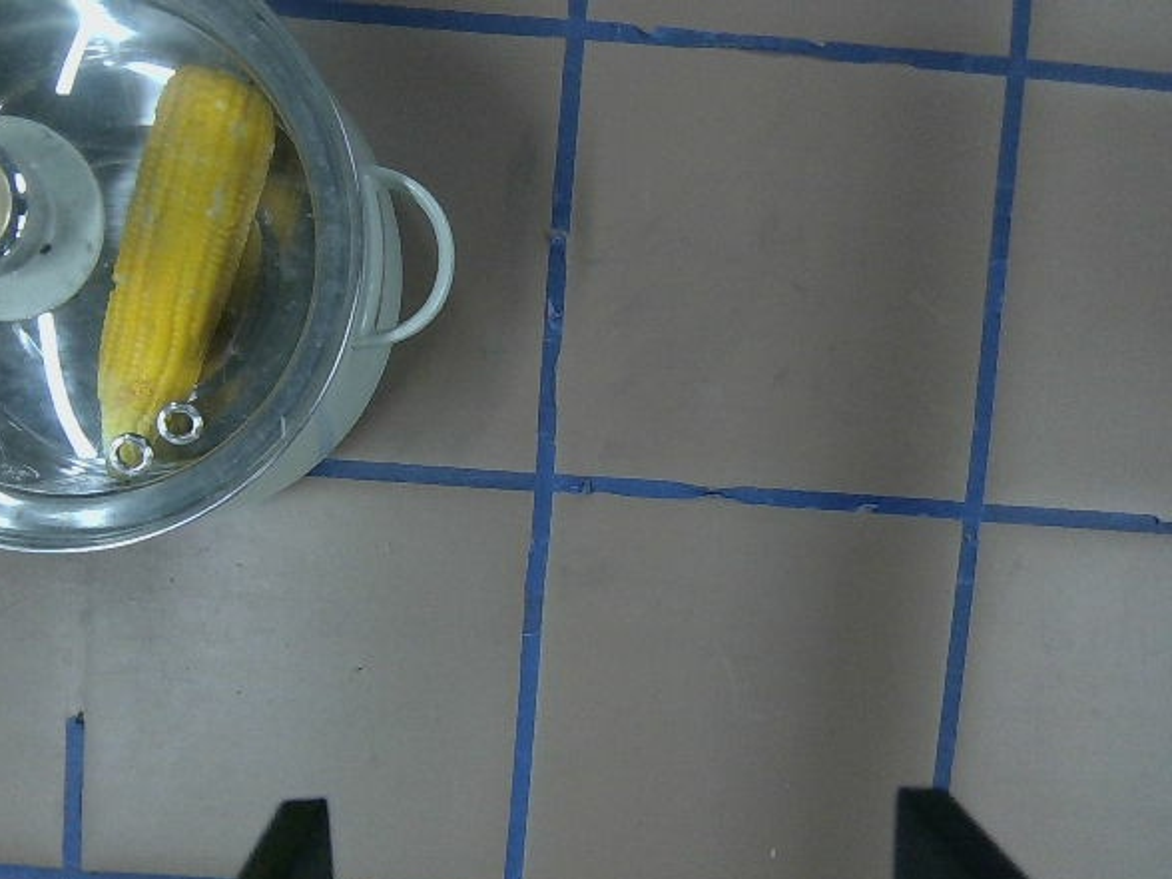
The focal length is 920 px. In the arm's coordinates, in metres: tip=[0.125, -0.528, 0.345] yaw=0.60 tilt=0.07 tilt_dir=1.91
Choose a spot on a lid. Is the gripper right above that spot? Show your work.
Lid: at (138, 118)
Where the gripper would land: (551, 570)
Error right in the image: about -0.195 m
Error up in the image: about 0.228 m
Image right, in the arm's axes = (cos(yaw), sin(yaw)) = (cos(0.60), sin(0.60)) = (0.825, 0.565)
Image up, in the arm's axes = (-sin(yaw), cos(yaw)) = (-0.565, 0.825)
Move = error right * image right + error up * image up = -0.195 * (0.825, 0.565) + 0.228 * (-0.565, 0.825) = (-0.290, 0.078) m
New position = tip + move = (0.125, -0.528) + (-0.290, 0.078) = (-0.165, -0.450) m
Distance to move = sqrt((-0.290)^2 + 0.078^2) = 0.300 m
Lined up (within 0.02 m)? 0.300 >= 0.02, so no
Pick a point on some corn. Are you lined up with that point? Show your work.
Corn: at (208, 150)
Where the gripper would land: (551, 570)
Error right in the image: about -0.146 m
Error up in the image: about 0.196 m
Image right, in the arm's axes = (cos(yaw), sin(yaw)) = (cos(0.60), sin(0.60)) = (0.825, 0.565)
Image up, in the arm's axes = (-sin(yaw), cos(yaw)) = (-0.565, 0.825)
Move = error right * image right + error up * image up = -0.146 * (0.825, 0.565) + 0.196 * (-0.565, 0.825) = (-0.231, 0.079) m
New position = tip + move = (0.125, -0.528) + (-0.231, 0.079) = (-0.106, -0.449) m
Distance to move = sqrt((-0.231)^2 + 0.079^2) = 0.244 m
Lined up (within 0.02 m)? 0.244 >= 0.02, so no
